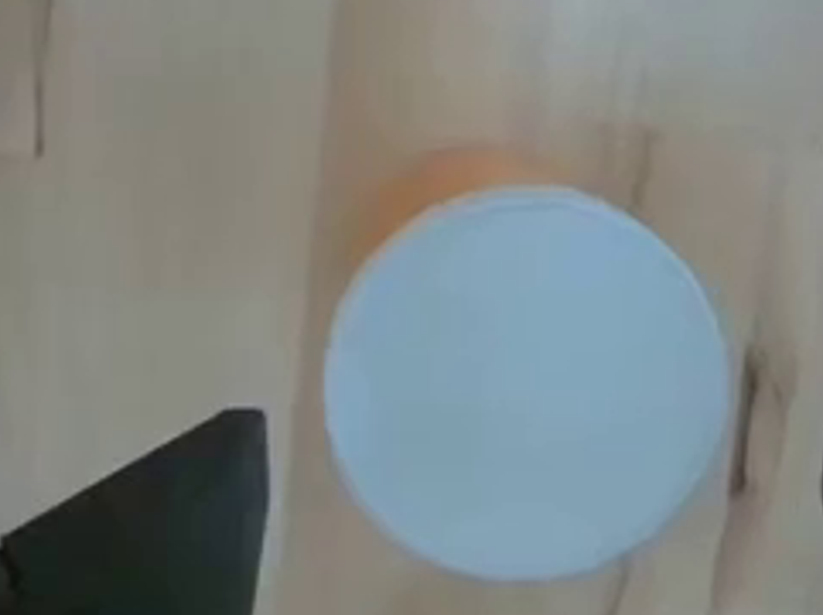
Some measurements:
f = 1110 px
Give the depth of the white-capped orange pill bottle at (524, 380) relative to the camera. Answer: 12.0 cm.
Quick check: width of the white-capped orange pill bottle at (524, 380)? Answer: 4.4 cm.
